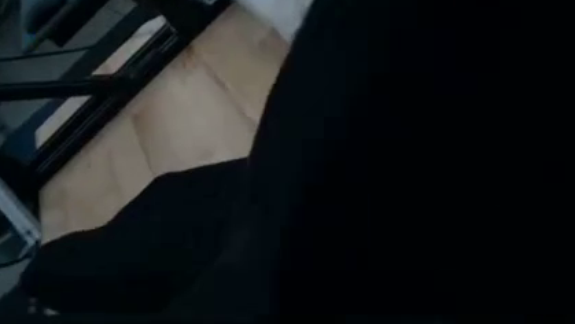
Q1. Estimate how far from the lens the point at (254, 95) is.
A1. It's about 0.505 m away.

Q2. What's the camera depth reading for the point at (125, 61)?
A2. I'd estimate 0.714 m.

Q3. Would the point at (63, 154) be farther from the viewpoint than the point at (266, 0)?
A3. yes

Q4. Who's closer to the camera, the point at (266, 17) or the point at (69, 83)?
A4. Looks like the point at (266, 17).

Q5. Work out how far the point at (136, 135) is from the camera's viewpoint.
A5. Maybe 0.600 m.

